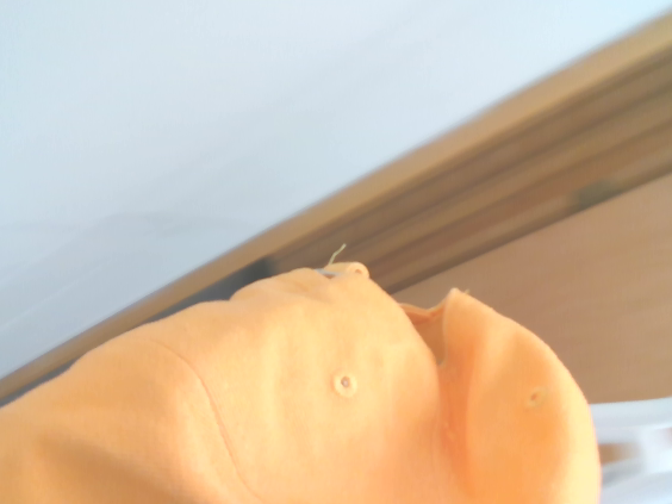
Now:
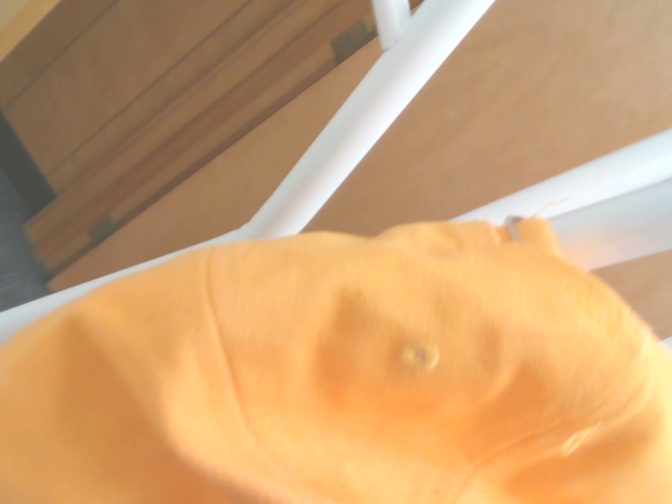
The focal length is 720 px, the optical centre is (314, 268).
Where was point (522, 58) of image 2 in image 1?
out of view
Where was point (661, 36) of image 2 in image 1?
out of view
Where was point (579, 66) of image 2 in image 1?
out of view
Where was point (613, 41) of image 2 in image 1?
out of view
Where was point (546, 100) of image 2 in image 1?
out of view
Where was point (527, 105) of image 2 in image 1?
out of view
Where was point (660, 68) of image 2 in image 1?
out of view
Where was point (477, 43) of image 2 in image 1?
out of view
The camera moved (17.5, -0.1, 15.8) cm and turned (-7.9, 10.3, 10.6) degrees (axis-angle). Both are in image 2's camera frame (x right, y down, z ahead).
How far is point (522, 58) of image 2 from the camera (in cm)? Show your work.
Match in image 1: out of view, so can't triangulate
Depth ≈ 143.8 cm
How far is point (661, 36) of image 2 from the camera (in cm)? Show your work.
Match in image 1: out of view, so can't triangulate
Depth ≈ 135.6 cm
